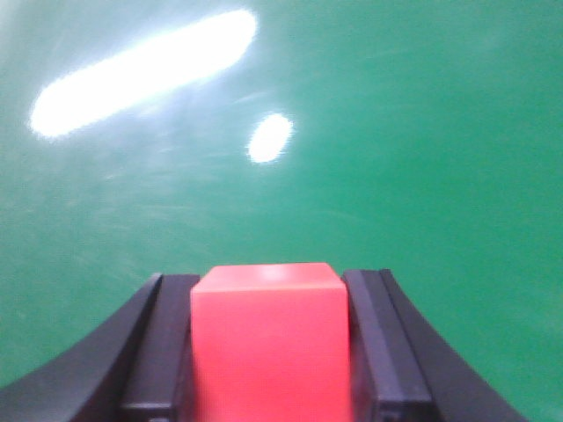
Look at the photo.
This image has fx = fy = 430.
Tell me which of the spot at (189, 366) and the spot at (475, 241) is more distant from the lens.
the spot at (475, 241)
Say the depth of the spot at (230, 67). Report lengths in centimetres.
35.0 cm
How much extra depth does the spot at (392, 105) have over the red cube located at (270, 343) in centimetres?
24.8 cm
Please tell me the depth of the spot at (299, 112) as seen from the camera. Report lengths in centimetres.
33.8 cm
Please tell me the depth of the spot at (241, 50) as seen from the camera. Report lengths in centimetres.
35.5 cm
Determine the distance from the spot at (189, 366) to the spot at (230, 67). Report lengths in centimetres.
29.5 cm
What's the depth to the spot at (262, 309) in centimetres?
9.4 cm
